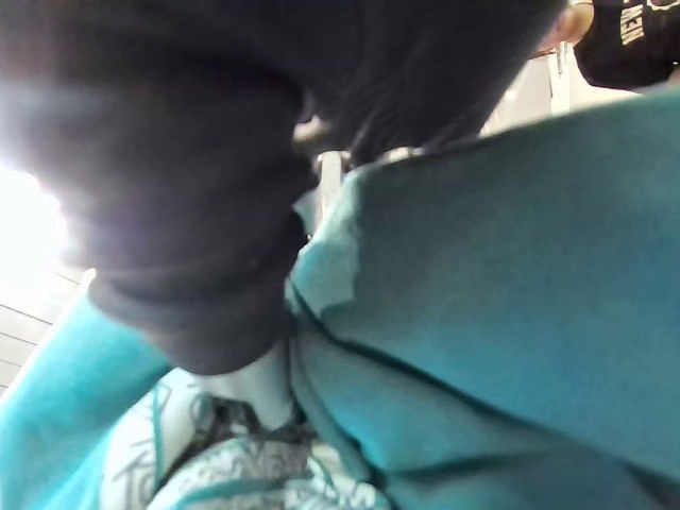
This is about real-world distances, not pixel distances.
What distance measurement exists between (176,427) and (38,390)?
5.0 centimetres

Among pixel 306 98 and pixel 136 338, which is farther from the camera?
pixel 136 338

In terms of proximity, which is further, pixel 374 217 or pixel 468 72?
pixel 374 217

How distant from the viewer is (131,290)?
0.228ft

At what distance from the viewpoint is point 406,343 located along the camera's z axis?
0.089m

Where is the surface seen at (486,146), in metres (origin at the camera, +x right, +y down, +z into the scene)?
(0.039, -0.032, 0.082)

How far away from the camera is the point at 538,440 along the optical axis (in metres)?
0.082

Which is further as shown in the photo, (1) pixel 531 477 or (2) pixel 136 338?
(2) pixel 136 338

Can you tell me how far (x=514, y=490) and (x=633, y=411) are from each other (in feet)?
0.118

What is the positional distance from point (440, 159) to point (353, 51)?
0.038 metres

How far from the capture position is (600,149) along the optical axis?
0.236ft

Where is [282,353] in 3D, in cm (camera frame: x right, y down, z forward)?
(-1.6, 2.6, 10.1)

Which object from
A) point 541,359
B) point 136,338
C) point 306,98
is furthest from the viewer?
point 136,338

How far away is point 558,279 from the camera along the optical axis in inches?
3.20

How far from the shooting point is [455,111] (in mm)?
79

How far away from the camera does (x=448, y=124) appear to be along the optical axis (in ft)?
0.267

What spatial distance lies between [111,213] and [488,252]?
0.085 meters

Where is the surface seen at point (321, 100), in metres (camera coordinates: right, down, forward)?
(-0.002, -0.034, 0.064)

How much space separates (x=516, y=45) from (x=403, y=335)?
0.069m

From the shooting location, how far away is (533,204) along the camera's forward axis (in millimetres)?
82

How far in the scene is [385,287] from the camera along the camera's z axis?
92 mm

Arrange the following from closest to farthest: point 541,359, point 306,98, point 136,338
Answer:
point 306,98, point 541,359, point 136,338
